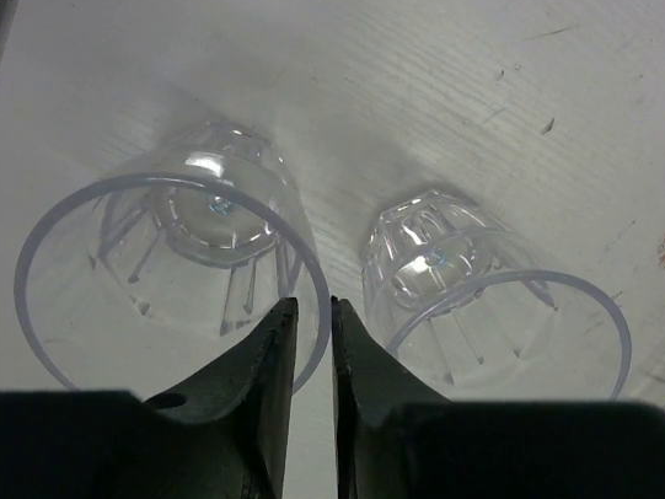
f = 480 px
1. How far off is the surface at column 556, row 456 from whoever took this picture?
roughly 3 cm
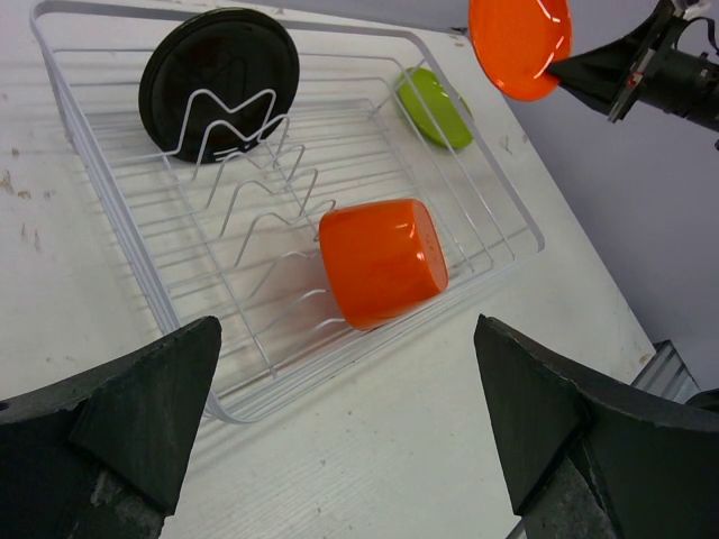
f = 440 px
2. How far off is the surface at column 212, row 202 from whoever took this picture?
roughly 42 cm
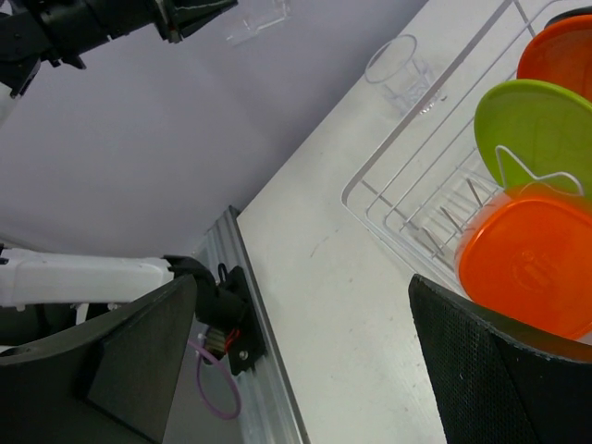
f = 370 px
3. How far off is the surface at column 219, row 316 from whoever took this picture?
roughly 57 cm
